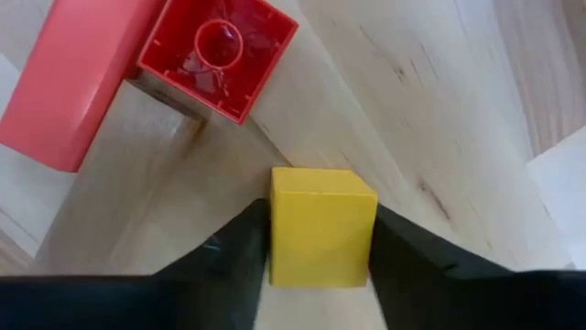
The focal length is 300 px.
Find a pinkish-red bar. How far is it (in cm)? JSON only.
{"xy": [69, 79], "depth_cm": 8.5}
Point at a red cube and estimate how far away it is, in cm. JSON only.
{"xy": [218, 53], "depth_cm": 8.1}
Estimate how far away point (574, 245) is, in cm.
13.1
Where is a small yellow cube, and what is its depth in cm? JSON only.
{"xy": [323, 225], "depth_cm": 8.6}
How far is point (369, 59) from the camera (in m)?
0.106
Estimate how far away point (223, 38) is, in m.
0.080
